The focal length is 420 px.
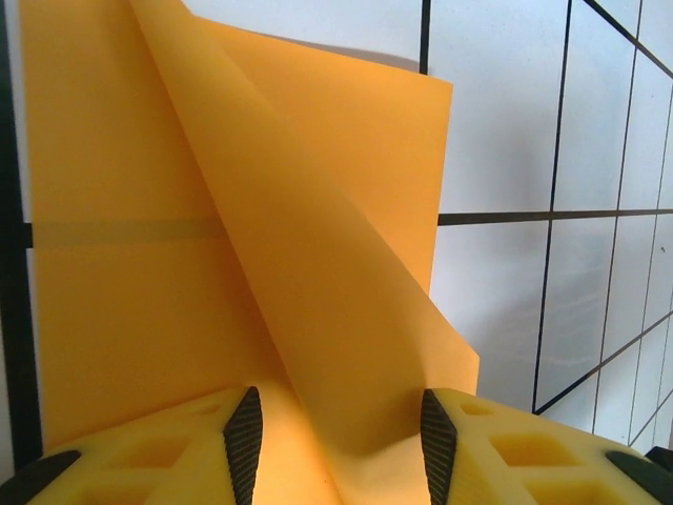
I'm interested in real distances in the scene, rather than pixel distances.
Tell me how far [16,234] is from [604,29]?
0.855ft

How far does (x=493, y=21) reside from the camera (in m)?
0.143

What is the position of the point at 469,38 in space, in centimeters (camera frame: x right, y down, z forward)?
(4.4, -7.1, 13.5)

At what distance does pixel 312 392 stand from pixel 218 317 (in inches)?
1.10

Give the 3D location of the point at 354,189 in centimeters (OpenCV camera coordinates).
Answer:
(0.5, -1.7, 10.8)

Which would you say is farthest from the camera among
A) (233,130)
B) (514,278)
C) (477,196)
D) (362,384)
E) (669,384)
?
(669,384)

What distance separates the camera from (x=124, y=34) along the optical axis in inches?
2.77

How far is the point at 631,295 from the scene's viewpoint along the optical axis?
0.988 feet

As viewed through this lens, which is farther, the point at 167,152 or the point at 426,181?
the point at 426,181

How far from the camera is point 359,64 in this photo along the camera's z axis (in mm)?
104

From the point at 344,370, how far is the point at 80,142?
0.226ft

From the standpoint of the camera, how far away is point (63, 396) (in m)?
0.071

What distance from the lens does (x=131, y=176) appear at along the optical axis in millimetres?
74

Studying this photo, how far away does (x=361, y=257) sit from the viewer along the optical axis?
0.303ft

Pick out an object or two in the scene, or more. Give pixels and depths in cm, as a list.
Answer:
- paper [317, 264]: 8.8 cm

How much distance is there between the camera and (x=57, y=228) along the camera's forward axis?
67 millimetres

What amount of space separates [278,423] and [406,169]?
0.250ft

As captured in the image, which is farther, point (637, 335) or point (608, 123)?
point (637, 335)
